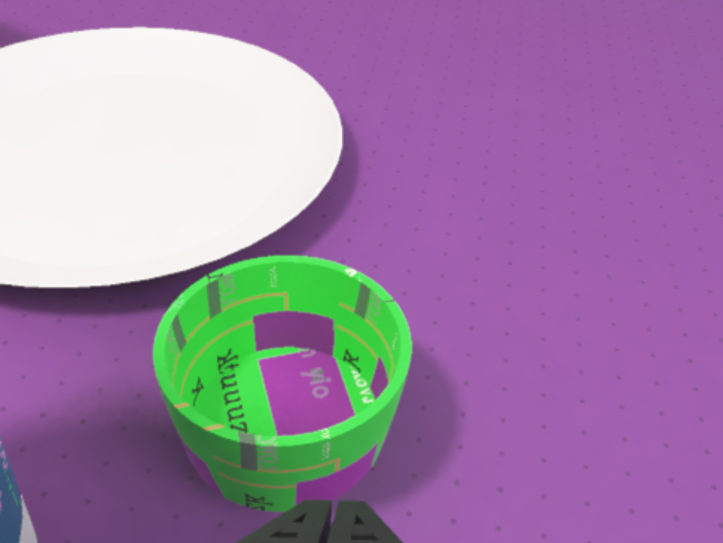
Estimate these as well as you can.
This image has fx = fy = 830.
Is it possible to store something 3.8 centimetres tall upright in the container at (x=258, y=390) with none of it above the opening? nope
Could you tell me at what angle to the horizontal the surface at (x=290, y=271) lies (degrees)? 85
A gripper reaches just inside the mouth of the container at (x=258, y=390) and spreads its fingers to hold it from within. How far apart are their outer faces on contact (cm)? 4.8
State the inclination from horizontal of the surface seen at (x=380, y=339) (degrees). 82
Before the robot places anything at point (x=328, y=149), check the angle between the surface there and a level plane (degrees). 34
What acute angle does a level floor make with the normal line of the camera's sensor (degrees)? 42
